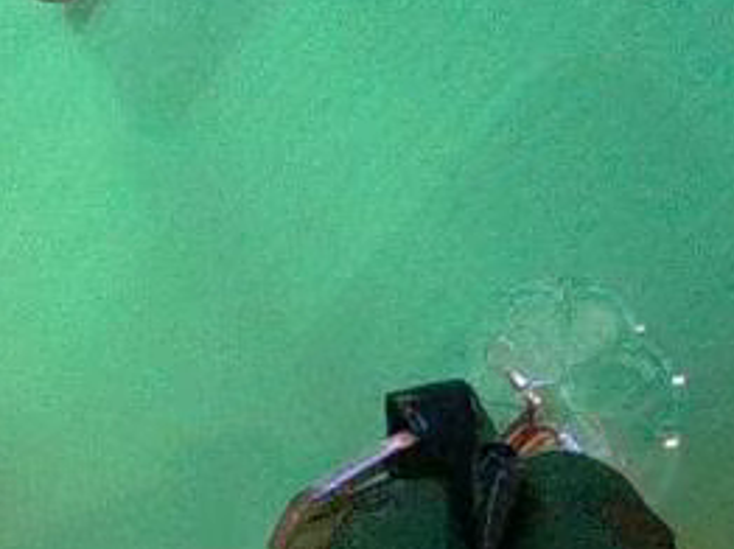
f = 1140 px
Prompt: How far back is the spot at x=186, y=245 relative to the spot at x=463, y=54, as seen by the camera? Tell me briefly.
Response: Around 2.6 centimetres, I think.

Prompt: Please compute the straight-line distance between the spot at x=315, y=413 and the spot at x=371, y=135. Answer in a sentence.
Response: It's about 3.1 centimetres.

Prompt: Can you tell me which is farther away, the spot at x=23, y=208 or the spot at x=371, y=135? Answer in a sentence.
Response: That would be the spot at x=23, y=208.

Prompt: Straight-line distance, the spot at x=23, y=208 to the spot at x=278, y=144? Tell me briefly.
Response: Close to 5.1 centimetres.

Prompt: Need depth of the spot at x=278, y=144 from the camera. Tell me briefly.
Response: Depth: 13.1 centimetres.

